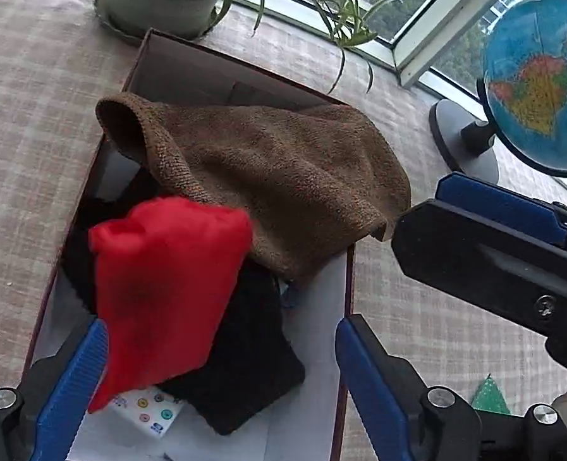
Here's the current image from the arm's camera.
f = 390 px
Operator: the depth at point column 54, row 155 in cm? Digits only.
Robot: 29
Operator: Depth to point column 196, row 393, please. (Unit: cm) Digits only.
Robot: 24
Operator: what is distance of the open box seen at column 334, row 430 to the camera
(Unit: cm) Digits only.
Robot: 21
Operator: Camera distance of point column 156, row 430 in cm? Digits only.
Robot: 23
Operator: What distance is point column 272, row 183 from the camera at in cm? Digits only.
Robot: 27
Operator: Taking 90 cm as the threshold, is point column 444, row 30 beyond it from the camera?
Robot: No.
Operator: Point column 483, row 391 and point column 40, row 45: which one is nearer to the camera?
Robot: point column 40, row 45
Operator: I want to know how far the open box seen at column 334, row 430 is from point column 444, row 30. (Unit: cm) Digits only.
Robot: 54
